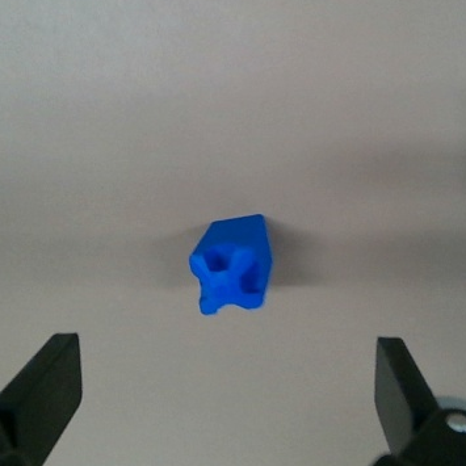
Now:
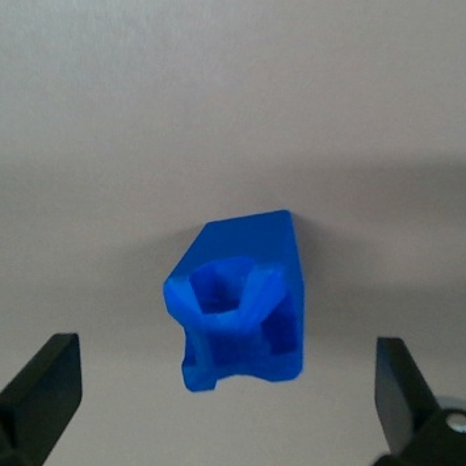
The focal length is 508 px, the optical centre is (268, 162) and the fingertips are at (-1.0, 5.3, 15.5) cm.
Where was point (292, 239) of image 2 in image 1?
[264, 232]
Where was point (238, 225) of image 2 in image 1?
[231, 223]
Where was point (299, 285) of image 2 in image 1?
[269, 260]
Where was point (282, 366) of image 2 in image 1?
[252, 298]
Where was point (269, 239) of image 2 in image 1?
[251, 232]
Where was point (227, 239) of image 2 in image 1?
[225, 233]
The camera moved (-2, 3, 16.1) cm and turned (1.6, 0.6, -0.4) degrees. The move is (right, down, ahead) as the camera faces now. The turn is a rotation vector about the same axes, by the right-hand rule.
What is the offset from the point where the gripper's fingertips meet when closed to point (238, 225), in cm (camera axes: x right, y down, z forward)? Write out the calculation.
In image 1: (231, 223)
Lens distortion: small
With the camera's turn undone = (231, 223) rotated by (-1.6, -0.6, 0.4) degrees = (225, 237)
Shift in x = 225 - 238 = -13 px
Pixels from centre = 225 - 268 = -43 px
Depth = (focal length * move right - pixels from centre * move ahead) / shift = (508 * (-2) - (-43) * 16.1) / (-13) = (-1016 - (-692.3)) / (-13) = -323.7 / (-13) = 24.9 cm
Right of the camera = (x - centre x) * depth / focal length = (238 - 268) * 24.9 / 508 = -1.5 cm
Down from the camera = (y - centre y) * depth / focal length = (225 - 162) * 24.9 / 508 = 3.1 cm
Offset = (right, down, depth) - fingertips = (-1.5, 3.1, 24.9) - (-1.0, 5.3, 15.5) = (-0.5, -2.2, 9.4) cm
Is that point where the fingertips would close? no
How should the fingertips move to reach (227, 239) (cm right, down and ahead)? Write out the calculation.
In image 1: (225, 233)
Lens distortion: small
With the camera's turn undone = (225, 233) rotated by (-1.6, -0.6, 0.4) degrees = (219, 247)
Shift in x = 219 - 227 = -8 px, too small to triangulate
Depth by eye ~ 22.8 cm
Right of the camera = (x - centre x) * depth / focal length = (227 - 268) * 22.8 / 508 = -1.8 cm
Down from the camera = (y - centre y) * depth / focal length = (239 - 162) * 22.8 / 508 = 3.5 cm
Offset = (right, down, depth) - fingertips = (-1.8, 3.5, 22.8) - (-1.0, 5.3, 15.5) = (-0.8, -1.8, 7.3) cm
Is that point where the fingertips would close? no
